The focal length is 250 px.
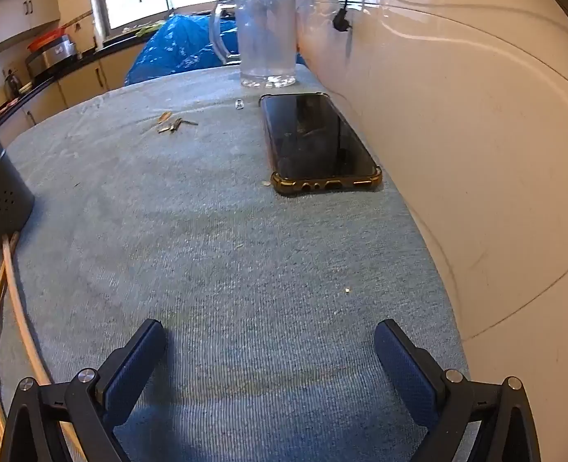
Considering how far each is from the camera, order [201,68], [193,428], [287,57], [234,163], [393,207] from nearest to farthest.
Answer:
[193,428], [393,207], [234,163], [287,57], [201,68]

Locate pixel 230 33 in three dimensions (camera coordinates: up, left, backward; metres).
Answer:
(0.541, 0.133, -0.520)

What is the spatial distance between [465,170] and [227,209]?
24.4cm

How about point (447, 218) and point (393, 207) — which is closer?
point (393, 207)

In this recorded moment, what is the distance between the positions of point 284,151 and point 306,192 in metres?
0.042

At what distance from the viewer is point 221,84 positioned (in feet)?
1.012

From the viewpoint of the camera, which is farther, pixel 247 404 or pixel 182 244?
pixel 182 244

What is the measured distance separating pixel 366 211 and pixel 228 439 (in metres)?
0.148

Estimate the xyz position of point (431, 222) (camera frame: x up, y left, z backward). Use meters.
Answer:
(0.014, -0.189, -0.284)

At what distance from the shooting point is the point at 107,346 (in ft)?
0.303

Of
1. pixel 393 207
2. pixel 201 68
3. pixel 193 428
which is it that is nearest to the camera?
pixel 193 428

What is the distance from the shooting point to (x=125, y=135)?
0.727 ft

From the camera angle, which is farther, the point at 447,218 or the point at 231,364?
the point at 447,218

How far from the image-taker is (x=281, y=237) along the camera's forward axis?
0.141 m

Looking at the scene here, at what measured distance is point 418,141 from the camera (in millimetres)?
292

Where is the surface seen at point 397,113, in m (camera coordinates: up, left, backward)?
(0.183, -0.176, -0.330)

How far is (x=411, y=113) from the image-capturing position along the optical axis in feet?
0.969

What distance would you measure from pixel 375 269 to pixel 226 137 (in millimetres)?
163

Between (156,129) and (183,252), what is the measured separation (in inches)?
6.65

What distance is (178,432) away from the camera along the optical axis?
0.073 meters

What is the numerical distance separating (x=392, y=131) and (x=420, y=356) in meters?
0.372

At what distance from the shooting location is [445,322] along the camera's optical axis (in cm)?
10.9

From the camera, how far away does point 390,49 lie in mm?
299
